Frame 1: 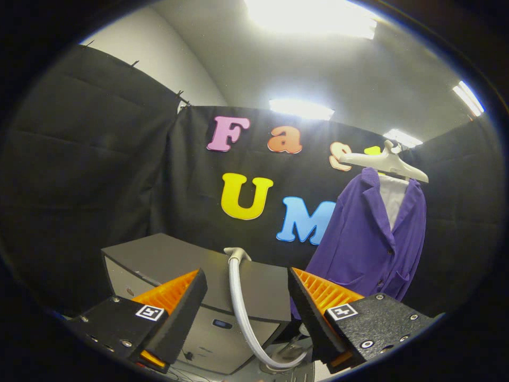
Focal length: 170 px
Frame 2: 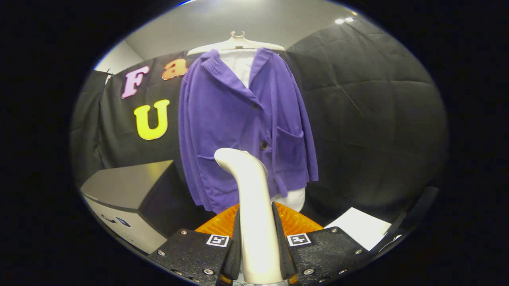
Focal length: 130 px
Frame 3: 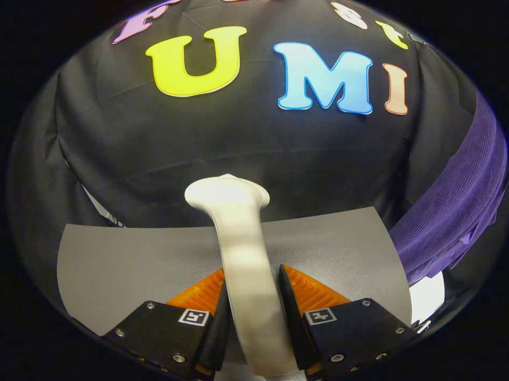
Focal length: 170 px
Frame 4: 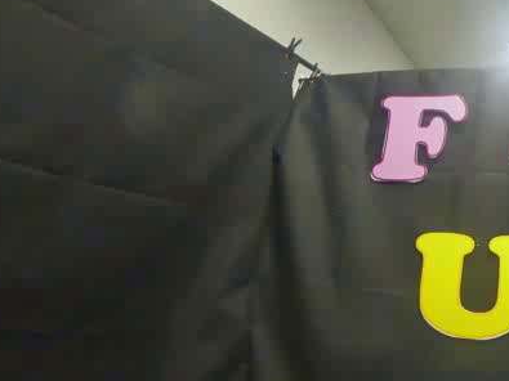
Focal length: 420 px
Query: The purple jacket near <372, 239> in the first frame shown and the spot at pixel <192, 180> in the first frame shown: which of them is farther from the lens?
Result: the spot at pixel <192, 180> in the first frame shown
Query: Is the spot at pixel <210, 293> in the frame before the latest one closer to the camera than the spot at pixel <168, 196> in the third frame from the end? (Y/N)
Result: Y
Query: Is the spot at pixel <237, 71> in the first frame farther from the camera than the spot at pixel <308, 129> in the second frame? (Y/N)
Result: Y
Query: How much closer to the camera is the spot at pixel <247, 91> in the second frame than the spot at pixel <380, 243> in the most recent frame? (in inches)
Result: 29.0 inches
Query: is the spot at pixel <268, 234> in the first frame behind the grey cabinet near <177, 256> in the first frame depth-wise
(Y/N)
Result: Y
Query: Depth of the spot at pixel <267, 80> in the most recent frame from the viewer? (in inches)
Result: 52.0 inches
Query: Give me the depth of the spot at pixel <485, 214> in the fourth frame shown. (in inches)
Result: 37.4 inches
